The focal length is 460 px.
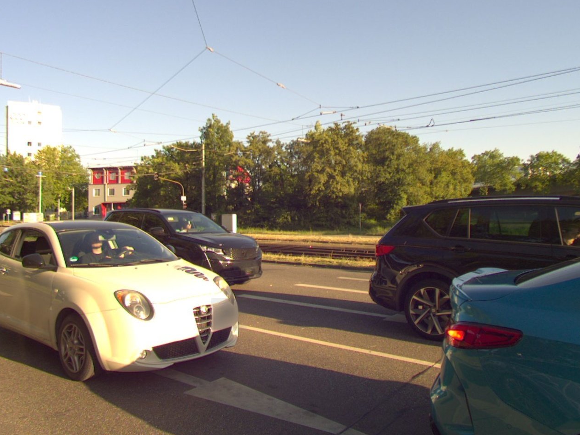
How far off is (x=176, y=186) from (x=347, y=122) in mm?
28222

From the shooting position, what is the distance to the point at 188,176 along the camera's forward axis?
64.6 m

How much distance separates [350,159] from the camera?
154 ft

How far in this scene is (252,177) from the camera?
186 feet

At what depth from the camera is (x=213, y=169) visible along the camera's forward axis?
61.7 meters

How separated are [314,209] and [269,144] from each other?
397 inches

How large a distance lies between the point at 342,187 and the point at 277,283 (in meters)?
36.9

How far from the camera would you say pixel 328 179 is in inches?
2042

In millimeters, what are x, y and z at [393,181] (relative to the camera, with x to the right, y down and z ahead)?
(10549, -3613, 48058)

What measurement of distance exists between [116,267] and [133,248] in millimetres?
1741

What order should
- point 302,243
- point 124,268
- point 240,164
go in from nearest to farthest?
point 124,268 < point 302,243 < point 240,164

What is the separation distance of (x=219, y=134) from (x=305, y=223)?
19.3 meters

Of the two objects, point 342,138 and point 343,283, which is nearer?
point 343,283

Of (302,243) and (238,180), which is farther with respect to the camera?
(238,180)

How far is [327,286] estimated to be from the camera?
9.89 meters

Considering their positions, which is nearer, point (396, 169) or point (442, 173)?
point (396, 169)

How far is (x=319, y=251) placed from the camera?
2129cm

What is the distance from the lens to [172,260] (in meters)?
5.07

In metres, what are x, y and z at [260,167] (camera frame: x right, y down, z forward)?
(-3.61, -6.04, 57.05)

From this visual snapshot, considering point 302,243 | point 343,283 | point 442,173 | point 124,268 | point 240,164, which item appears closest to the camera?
point 124,268

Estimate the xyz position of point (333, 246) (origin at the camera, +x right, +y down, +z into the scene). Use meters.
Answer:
(2.32, 1.51, 24.88)

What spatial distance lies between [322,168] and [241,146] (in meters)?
11.2

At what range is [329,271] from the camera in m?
12.9
